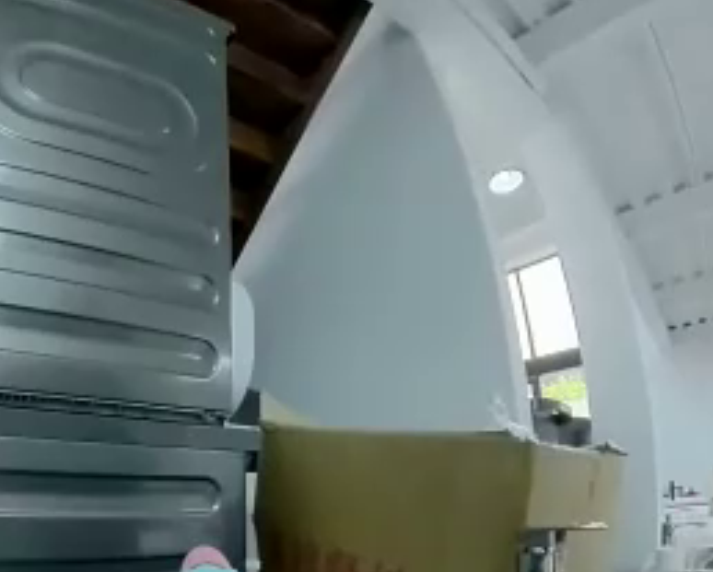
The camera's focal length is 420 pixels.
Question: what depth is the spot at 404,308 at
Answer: 1.40 m

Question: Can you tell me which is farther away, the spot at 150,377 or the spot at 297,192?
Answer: the spot at 297,192

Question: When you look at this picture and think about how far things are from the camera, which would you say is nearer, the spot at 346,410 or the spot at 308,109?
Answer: the spot at 346,410

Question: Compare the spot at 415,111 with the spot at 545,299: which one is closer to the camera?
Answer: the spot at 415,111

